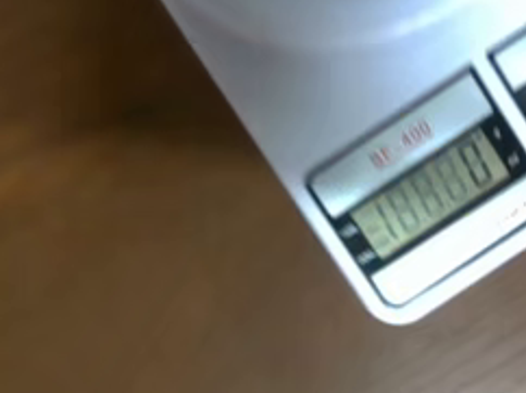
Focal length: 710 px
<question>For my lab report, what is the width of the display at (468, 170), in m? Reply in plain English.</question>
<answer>The true width of the display at (468, 170) is 0.020 metres.</answer>
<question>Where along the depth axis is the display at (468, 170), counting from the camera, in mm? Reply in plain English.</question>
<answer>Along the camera's viewing axis, the display at (468, 170) is 237 millimetres out.</answer>
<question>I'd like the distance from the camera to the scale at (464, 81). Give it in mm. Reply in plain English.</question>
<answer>The estimated depth of the scale at (464, 81) from the camera is 233 millimetres.</answer>
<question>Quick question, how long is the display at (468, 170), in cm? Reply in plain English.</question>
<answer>The actual length of the display at (468, 170) is close to 5.2 centimetres.</answer>
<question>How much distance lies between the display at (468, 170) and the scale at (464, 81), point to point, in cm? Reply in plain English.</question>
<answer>A string stretched from the display at (468, 170) to the scale at (464, 81) would measure 2.9 centimetres.</answer>
